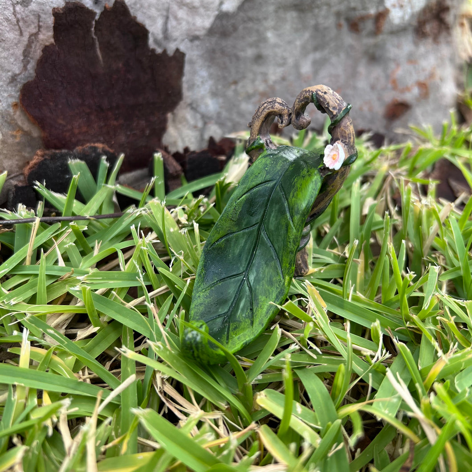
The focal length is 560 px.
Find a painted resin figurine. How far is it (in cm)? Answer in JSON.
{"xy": [266, 227], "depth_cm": 19.2}
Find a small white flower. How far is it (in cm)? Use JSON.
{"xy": [334, 156], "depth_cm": 18.5}
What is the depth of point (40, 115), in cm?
23.6
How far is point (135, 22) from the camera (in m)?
0.25
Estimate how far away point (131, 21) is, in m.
0.25
